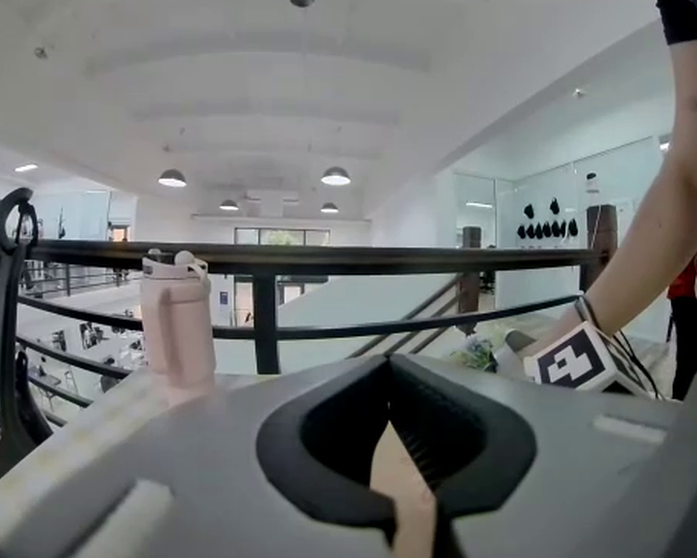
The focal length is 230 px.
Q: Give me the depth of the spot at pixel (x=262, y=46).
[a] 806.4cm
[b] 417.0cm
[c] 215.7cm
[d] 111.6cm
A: c
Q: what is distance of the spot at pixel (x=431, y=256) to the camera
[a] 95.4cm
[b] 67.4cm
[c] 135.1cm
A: b
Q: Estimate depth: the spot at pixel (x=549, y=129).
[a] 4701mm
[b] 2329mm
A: b
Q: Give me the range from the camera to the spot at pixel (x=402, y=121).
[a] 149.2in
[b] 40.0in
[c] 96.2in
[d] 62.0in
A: a
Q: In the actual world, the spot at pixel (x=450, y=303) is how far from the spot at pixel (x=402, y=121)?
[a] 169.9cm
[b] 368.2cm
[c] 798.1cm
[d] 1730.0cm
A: b
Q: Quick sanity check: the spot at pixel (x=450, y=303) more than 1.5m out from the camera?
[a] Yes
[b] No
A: a
